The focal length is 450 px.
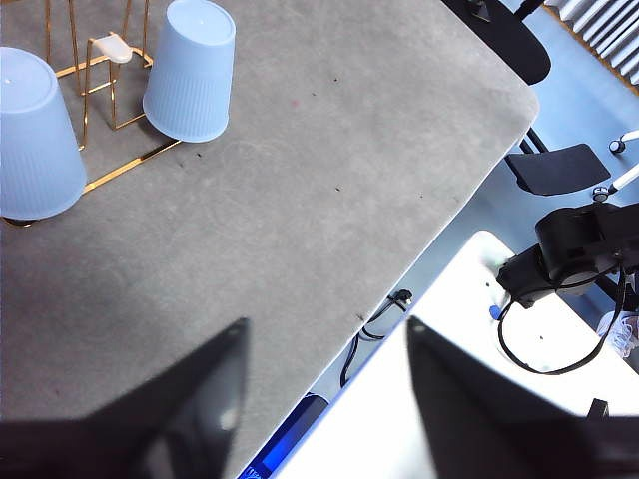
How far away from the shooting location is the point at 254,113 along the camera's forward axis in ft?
1.835

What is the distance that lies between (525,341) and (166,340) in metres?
0.415

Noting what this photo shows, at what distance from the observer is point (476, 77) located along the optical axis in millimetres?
803

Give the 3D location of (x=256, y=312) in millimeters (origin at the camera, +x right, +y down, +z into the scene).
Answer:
(-69, 71, 440)

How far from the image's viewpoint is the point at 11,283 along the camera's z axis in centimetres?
37.2

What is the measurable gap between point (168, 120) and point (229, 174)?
0.299 ft

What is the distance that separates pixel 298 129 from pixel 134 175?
0.211m

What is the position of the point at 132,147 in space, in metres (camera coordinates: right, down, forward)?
(-0.201, -0.096, 0.471)

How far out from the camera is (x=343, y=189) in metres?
0.561

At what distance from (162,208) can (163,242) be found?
0.039 m

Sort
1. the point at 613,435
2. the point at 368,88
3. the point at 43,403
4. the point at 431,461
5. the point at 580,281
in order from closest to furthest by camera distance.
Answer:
the point at 613,435
the point at 43,403
the point at 431,461
the point at 580,281
the point at 368,88

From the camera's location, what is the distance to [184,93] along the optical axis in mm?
408

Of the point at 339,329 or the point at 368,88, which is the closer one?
the point at 339,329

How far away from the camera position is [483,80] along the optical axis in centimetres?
80.9

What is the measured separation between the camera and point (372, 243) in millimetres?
537

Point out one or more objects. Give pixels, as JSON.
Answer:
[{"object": "gold cup rack", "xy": [99, 59]}]

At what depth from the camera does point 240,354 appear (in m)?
0.120

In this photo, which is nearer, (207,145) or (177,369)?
(177,369)
